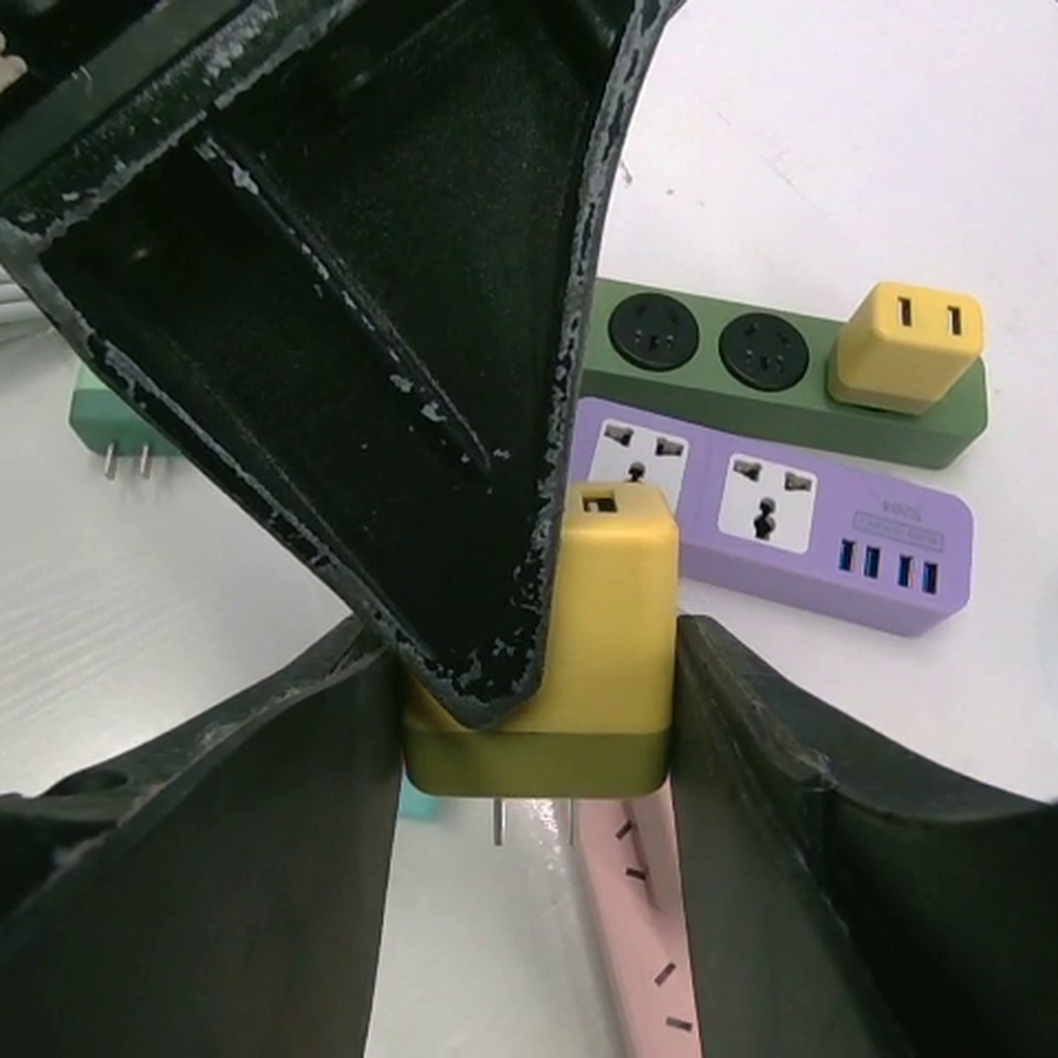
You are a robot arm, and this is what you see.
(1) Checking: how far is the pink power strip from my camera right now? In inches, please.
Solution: 10.5
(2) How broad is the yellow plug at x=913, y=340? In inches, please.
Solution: 1.9
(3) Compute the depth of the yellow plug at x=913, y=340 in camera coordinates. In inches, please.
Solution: 11.6
